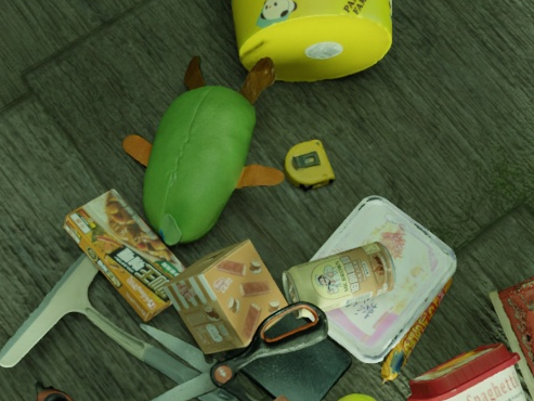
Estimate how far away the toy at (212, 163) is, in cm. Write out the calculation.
Opposite edges: (195, 56), (195, 240)
Real size ≈ 21.9 cm
Size in the image = 240 − 56 = 184 px
Focal length ≈ 990 px
Distance = focal length × real size / size in the image = 990 × 21.9 / 184 = 117.8 cm
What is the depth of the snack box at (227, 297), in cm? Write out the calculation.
Opposite edges: (184, 324), (270, 273)
Real size ≈ 11.2 cm
Size in the image = √((270 − 184)² + (324 − 273)²) = 100 px
Distance = focal length × real size / size in the image = 990 × 11.2 / 100 = 110.9 cm
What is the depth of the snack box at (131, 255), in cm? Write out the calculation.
Opposite edges: (84, 204), (171, 305)
Real size ≈ 15.5 cm
Size in the image = √((171 − 84)² + (305 − 204)²) = 133 px
Distance = focal length × real size / size in the image = 990 × 15.5 / 133 = 115.4 cm
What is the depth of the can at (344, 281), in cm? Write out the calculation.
Opposite edges: (284, 295), (392, 259)
Real size ≈ 12.6 cm
Size in the image = √((392 − 284)² + (295 − 259)²) = 114 px
Distance = focal length × real size / size in the image = 990 × 12.6 / 114 = 109.4 cm
